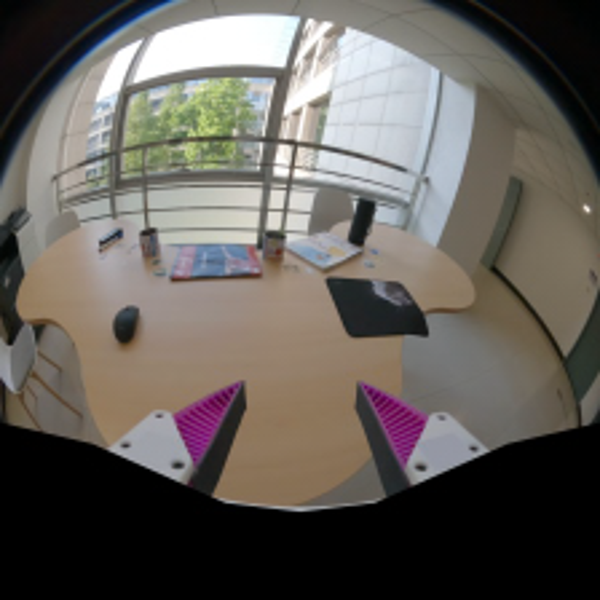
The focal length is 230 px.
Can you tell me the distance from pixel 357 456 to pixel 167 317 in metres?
0.493

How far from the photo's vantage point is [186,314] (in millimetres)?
507

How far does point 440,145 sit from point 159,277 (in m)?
2.553

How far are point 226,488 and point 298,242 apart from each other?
2.663ft

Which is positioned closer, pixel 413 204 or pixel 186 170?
pixel 186 170

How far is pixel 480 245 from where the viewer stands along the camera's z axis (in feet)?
6.661

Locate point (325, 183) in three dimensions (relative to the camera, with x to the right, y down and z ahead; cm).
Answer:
(22.9, -105.9, 195.6)

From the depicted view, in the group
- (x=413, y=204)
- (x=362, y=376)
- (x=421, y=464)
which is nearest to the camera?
(x=421, y=464)

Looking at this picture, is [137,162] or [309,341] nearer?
[309,341]

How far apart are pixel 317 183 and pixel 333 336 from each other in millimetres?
1803

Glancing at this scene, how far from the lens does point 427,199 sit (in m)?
1.985

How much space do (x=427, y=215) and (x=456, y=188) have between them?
1.570 feet

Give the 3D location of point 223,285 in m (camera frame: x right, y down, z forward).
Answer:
(-0.209, -0.038, 0.617)

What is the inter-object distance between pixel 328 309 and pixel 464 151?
83.08 inches

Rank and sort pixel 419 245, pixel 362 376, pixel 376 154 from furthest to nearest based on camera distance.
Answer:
pixel 376 154
pixel 419 245
pixel 362 376

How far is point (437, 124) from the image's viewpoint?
155.3 centimetres

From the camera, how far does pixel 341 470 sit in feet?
0.964

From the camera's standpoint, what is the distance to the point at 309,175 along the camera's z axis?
6.204 ft

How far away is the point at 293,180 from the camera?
1.865 m

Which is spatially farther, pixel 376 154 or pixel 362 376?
pixel 376 154

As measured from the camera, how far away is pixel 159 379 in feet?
1.192

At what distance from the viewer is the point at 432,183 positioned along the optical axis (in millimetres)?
1867

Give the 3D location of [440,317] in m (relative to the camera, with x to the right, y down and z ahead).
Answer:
(1.404, 0.182, 2.045)
